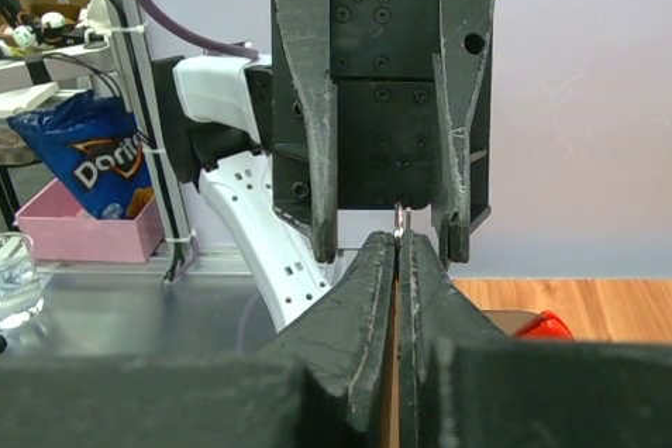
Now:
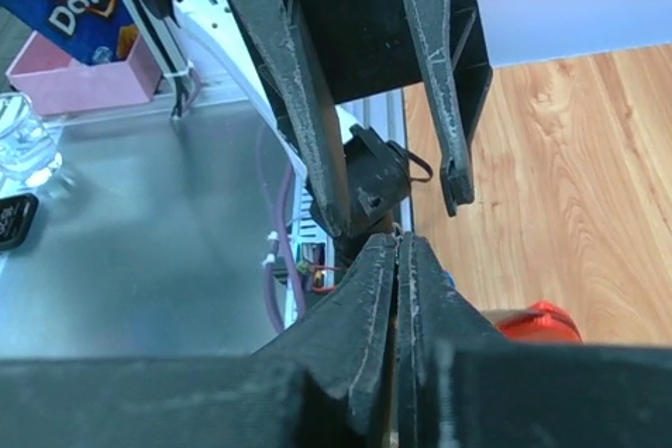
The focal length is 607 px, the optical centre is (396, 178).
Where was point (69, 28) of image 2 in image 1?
[90, 182]
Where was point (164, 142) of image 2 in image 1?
[148, 304]
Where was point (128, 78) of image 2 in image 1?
[131, 236]
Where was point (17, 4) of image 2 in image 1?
[50, 154]
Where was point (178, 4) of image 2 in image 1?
[205, 174]
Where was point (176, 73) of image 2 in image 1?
[178, 239]
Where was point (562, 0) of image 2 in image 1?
[551, 226]
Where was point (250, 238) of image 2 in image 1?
hidden
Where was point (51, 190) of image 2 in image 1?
[22, 336]
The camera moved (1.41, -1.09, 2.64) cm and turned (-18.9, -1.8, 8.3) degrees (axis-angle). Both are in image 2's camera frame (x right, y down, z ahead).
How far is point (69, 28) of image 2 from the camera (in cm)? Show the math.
Match in image 1: (90, 182)
Lens distortion: small
Without the rotation = (90, 182) rotated by (18.9, 1.8, -8.3) degrees = (91, 22)
Parallax in x = 91 - 69 = 22 px
Pixels from centre = 91 - 396 = -305 px
Depth = (focal length * move right - pixels from centre * move ahead) / parallax = (607 * 1.41 - (-305) * 2.64) / 22 = (855.87 - (-805.2)) / 22 = 1661.07 / 22 = 75.5 cm
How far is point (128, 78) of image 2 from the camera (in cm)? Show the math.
Match in image 1: (131, 236)
Lens distortion: small
Without the rotation = (131, 236) rotated by (18.9, 1.8, -8.3) degrees = (147, 71)
Parallax in x = 147 - 128 = 19 px
Pixels from centre = 147 - 396 = -249 px
Depth = (focal length * move right - pixels from centre * move ahead) / parallax = (607 * 1.41 - (-249) * 2.64) / 19 = (855.87 - (-657.36)) / 19 = 1513.23 / 19 = 79.6 cm
